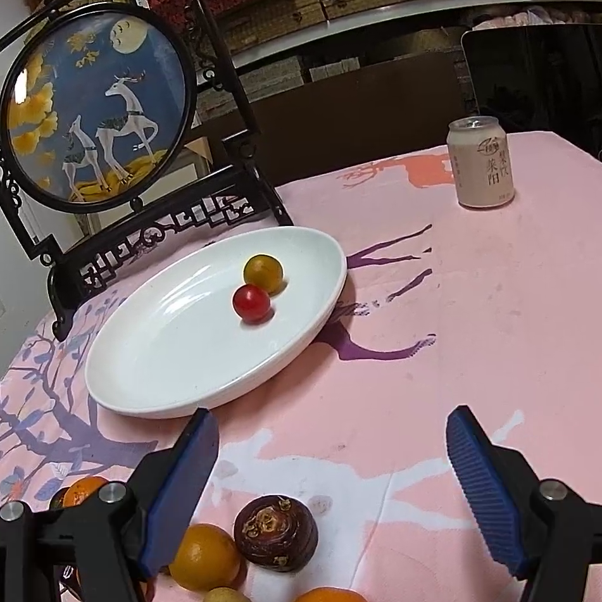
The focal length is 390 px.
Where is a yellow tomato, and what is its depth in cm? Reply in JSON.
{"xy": [263, 271], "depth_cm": 33.7}
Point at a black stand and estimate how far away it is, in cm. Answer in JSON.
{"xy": [97, 109], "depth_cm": 40.5}
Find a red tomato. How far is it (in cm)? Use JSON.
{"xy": [252, 303], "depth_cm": 31.1}
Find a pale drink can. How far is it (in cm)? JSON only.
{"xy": [482, 163], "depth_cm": 34.5}
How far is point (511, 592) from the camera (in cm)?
11.8
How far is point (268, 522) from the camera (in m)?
0.164
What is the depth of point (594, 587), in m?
0.103
